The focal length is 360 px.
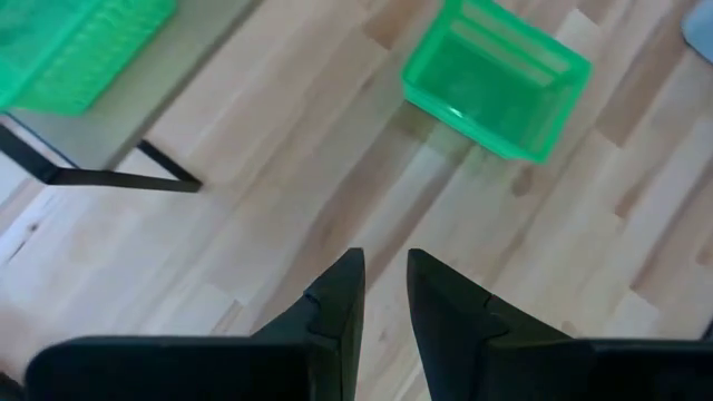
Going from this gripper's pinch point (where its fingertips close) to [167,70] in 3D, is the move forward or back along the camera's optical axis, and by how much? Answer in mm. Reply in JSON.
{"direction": "forward", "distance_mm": 106}

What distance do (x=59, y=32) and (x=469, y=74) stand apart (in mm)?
345

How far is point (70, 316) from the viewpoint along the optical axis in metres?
0.337

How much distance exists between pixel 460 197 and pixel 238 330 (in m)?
0.258

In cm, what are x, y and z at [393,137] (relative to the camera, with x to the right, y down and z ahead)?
(3.6, -6.9, 37.5)

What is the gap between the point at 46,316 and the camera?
335 millimetres

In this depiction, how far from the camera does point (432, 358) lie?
8.4 centimetres

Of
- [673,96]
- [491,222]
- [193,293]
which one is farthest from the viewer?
[673,96]

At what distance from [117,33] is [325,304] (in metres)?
0.200

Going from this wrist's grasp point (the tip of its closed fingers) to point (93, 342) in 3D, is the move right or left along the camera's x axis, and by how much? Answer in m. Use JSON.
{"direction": "left", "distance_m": 0.037}

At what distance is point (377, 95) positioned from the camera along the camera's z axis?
0.378m

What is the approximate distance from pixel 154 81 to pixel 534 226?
0.362 meters

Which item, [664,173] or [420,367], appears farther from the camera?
[664,173]

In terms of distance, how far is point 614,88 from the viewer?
0.400 meters

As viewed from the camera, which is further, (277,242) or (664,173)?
(664,173)

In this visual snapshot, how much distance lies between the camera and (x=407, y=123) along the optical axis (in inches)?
14.88

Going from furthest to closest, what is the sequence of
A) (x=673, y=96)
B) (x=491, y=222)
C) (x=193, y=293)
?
(x=673, y=96)
(x=491, y=222)
(x=193, y=293)

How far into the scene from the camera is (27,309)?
13.17 inches

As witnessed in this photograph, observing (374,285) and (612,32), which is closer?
(374,285)

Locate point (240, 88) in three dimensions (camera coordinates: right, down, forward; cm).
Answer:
(-12.2, -11.8, 36.7)

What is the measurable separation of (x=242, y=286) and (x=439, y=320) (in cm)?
31.0

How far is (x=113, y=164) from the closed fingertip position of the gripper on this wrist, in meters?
0.195

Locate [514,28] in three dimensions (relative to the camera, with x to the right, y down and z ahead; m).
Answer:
(0.148, -0.168, 0.342)

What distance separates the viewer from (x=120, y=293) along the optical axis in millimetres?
342

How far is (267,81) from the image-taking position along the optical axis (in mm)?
370

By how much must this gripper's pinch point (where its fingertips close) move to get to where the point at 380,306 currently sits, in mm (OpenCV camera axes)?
(11, 84, 251)

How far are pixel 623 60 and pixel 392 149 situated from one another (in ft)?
0.940
